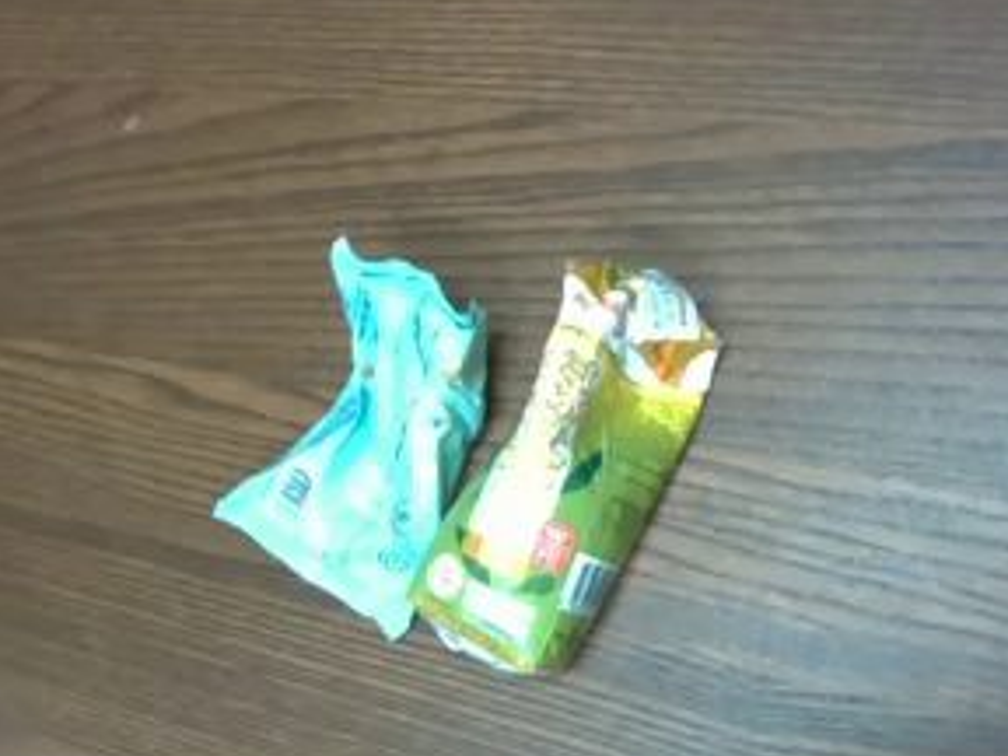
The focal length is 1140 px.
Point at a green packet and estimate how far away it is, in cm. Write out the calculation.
Position in the image: (533, 547)
Opposite edges: (477, 655), (666, 276)
Size in the image = sqrt((666 - 477)**2 + (655 - 276)**2) = 424 px
Actual size ~ 14.1 cm
Depth = focal length * actual size / size in the image = 1140 * 14.1 / 424 = 37.9 cm
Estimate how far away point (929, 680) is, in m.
0.366
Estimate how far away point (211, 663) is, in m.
0.455
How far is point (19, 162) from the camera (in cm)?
51.7
